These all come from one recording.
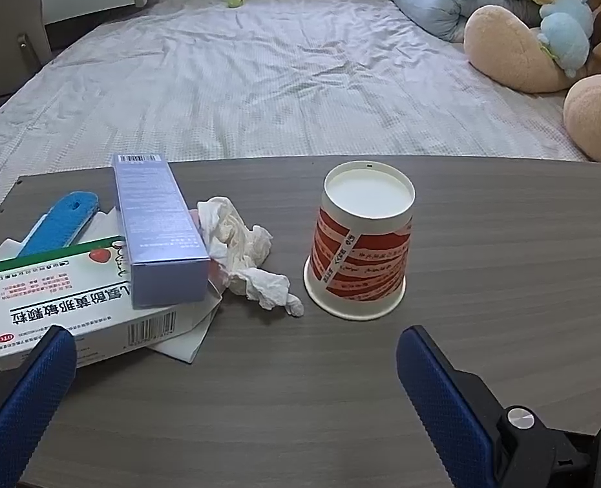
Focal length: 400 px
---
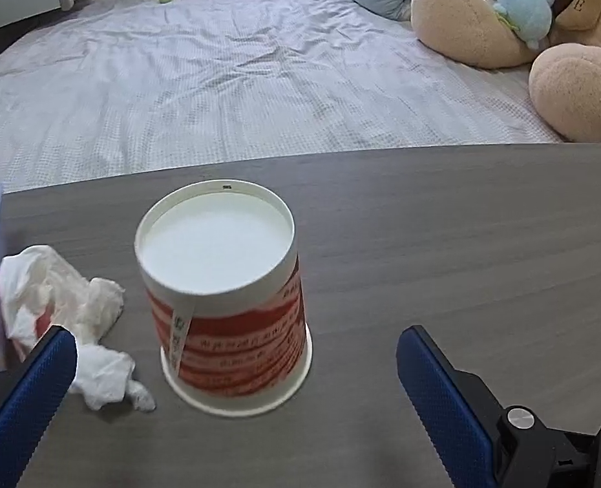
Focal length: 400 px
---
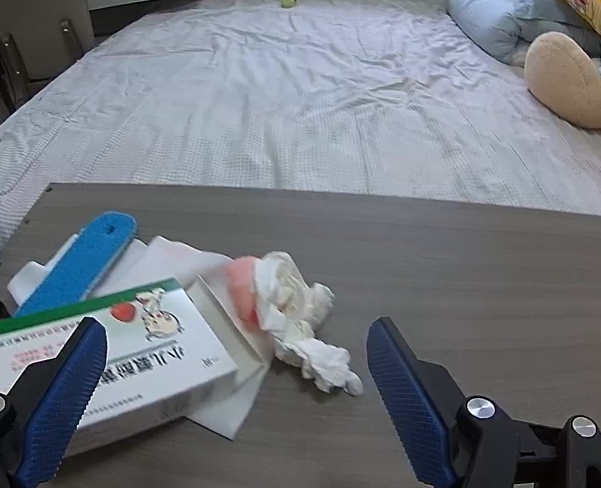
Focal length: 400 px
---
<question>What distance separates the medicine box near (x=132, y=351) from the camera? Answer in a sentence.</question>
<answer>The medicine box near (x=132, y=351) lies at roughly 18.6 centimetres from the camera.</answer>
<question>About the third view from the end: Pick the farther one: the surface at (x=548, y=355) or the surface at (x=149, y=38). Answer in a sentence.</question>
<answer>Of the surface at (x=548, y=355) and the surface at (x=149, y=38), the one sitting further away is the surface at (x=149, y=38).</answer>
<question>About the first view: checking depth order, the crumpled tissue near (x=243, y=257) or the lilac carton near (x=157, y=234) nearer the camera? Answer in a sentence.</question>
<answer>Between the crumpled tissue near (x=243, y=257) and the lilac carton near (x=157, y=234), the one closer to the camera is the lilac carton.</answer>
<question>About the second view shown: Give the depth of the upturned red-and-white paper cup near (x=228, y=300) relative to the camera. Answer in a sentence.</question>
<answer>The upturned red-and-white paper cup near (x=228, y=300) is at a depth of 11.5 centimetres.</answer>
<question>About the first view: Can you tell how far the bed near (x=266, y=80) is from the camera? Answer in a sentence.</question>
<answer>The distance between the lens and the bed near (x=266, y=80) is 75.1 centimetres.</answer>
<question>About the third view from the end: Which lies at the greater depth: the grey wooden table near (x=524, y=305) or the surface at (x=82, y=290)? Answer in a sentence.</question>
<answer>Between the grey wooden table near (x=524, y=305) and the surface at (x=82, y=290), the one lying at greater depth is the grey wooden table near (x=524, y=305).</answer>
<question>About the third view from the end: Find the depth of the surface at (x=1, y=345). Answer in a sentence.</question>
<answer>The camera is separated from the surface at (x=1, y=345) by 15.8 centimetres.</answer>
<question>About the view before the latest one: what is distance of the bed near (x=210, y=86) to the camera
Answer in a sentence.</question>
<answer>The picture puts the bed near (x=210, y=86) at a depth of 59.9 centimetres.</answer>
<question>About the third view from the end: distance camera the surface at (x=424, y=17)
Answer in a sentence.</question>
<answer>Measured from the camera, the surface at (x=424, y=17) is 105.3 centimetres away.</answer>
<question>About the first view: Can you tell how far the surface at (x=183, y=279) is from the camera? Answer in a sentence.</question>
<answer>The camera's distance to the surface at (x=183, y=279) comes out to 21.1 centimetres.</answer>
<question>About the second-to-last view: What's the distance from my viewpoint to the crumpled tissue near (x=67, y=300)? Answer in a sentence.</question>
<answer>The range from the camera to the crumpled tissue near (x=67, y=300) is 16.7 centimetres.</answer>
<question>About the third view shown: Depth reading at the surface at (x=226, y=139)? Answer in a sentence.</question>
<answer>The depth of the surface at (x=226, y=139) is 58.5 centimetres.</answer>
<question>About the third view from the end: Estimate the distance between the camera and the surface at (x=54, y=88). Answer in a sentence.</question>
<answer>From where the picture was taken, the surface at (x=54, y=88) is about 78.6 centimetres away.</answer>
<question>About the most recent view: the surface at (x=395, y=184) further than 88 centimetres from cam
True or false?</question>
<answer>false</answer>
